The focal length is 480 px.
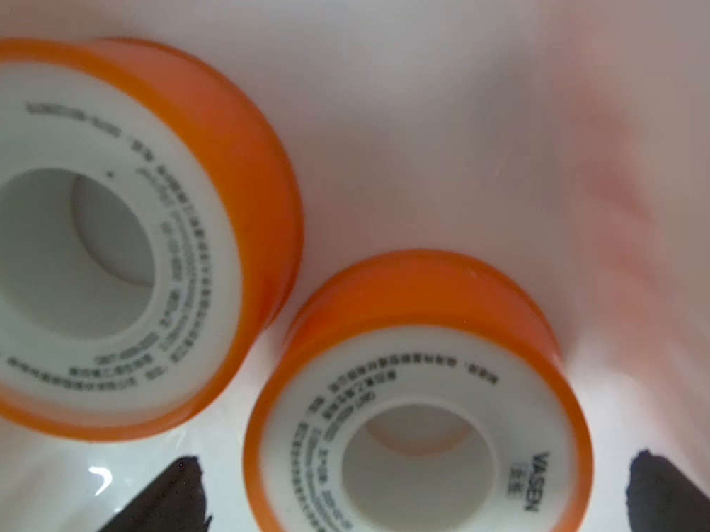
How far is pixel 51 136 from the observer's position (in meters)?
0.09

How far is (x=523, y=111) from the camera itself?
0.09 metres

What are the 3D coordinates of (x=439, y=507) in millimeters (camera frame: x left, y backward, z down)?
(-18, -99, 45)

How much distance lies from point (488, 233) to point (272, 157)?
0.05 meters

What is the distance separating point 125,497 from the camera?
0.14m

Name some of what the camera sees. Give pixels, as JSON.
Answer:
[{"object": "orange sealing tape spool", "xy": [418, 441]}]

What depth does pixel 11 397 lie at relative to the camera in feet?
0.35

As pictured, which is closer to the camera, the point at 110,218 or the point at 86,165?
the point at 86,165

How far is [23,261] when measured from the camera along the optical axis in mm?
104

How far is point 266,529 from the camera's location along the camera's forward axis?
102 mm

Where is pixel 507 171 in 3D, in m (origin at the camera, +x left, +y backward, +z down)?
(-0.032, -0.095, -0.019)

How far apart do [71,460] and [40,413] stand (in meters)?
0.04

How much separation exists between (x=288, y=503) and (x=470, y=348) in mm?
46

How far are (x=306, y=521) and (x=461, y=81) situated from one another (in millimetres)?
86

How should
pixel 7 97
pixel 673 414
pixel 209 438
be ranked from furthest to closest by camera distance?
pixel 209 438
pixel 673 414
pixel 7 97

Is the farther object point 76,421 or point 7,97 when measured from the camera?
point 76,421

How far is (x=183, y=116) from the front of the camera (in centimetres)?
8.3

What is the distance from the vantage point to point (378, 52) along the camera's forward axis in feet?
0.30
